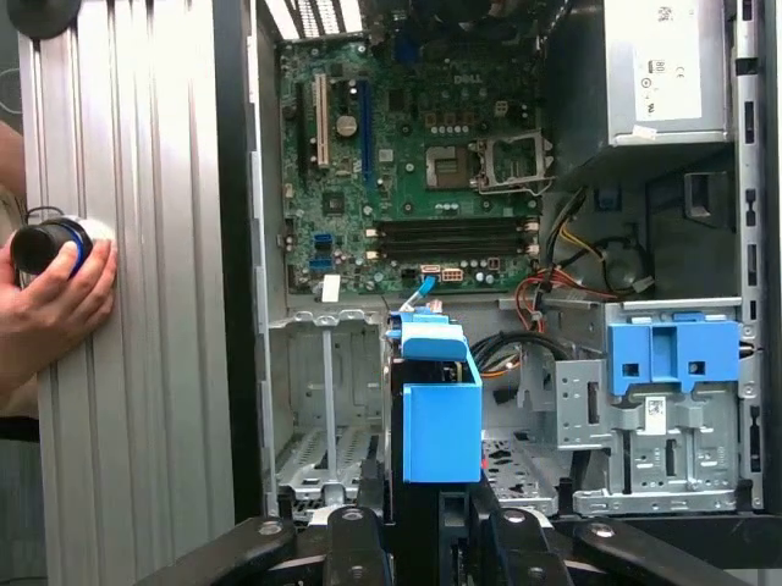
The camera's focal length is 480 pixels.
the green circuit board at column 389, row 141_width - 9.5 in.
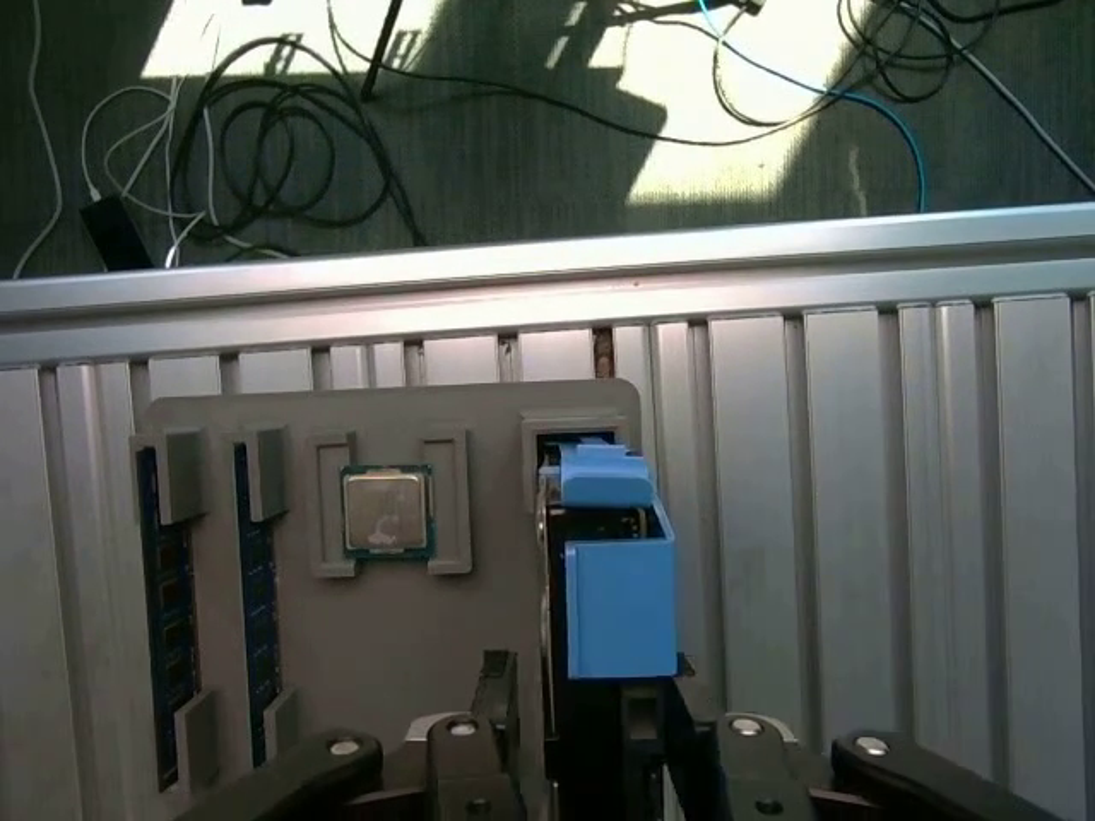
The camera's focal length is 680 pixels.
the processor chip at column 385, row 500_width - 1.3 in.
